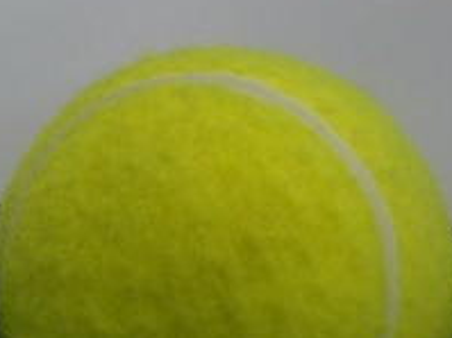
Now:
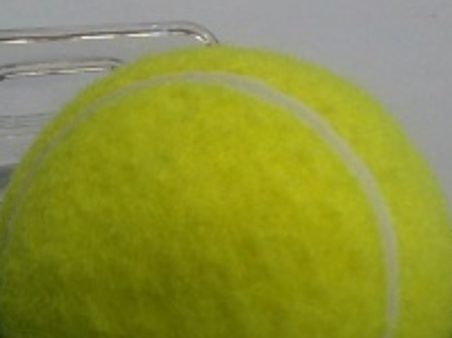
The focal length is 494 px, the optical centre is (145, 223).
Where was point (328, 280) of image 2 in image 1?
moved
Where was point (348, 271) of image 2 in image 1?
moved
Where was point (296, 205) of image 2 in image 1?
moved
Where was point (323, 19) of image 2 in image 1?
out of view
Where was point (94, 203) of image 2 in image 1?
moved
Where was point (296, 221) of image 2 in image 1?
moved
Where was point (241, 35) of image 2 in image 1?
out of view
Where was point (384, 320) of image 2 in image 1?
moved
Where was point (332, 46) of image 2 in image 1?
out of view
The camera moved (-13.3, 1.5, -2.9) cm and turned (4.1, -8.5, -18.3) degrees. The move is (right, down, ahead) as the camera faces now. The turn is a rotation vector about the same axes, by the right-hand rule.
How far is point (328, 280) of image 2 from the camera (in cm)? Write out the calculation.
Same point in image 1: it moved, so can't triangulate
Estimated depth ≈ 5.8 cm
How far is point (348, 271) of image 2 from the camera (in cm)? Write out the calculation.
Same point in image 1: it moved, so can't triangulate
Estimated depth ≈ 5.8 cm
